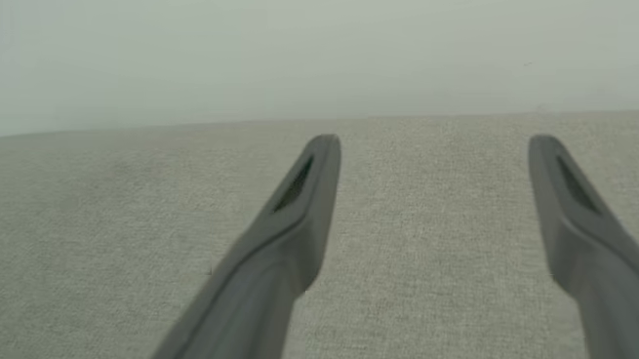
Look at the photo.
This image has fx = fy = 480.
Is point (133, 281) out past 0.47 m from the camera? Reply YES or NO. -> NO
